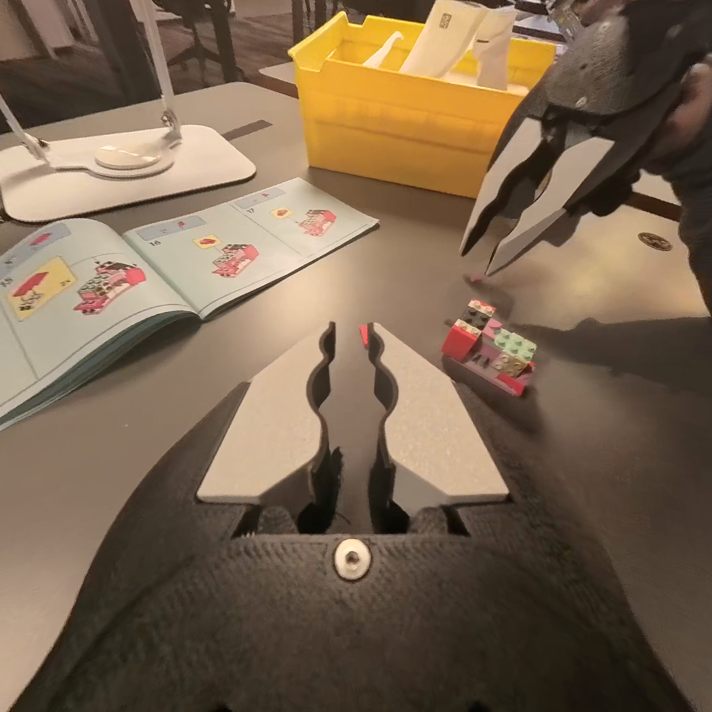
| dist the surface at 694,577 to the surface at 700,617 (centimeters) | 1.7 |
| closer to camera (the surface at 694,577 vs the surface at 250,471) | surface at 250,471 |
| the surface at 679,509 farther than the surface at 700,617 by (centimeters) | 2.9 |
| farther one between the surface at 688,348 and the surface at 580,78 | surface at 688,348 |
